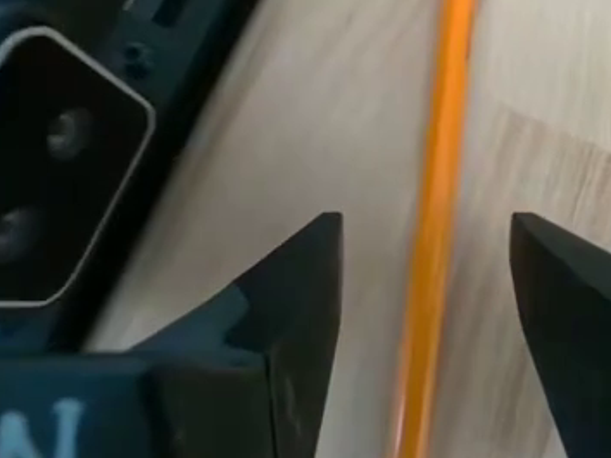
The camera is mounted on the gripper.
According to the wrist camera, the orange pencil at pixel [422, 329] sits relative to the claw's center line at twenty-one millimetres down.
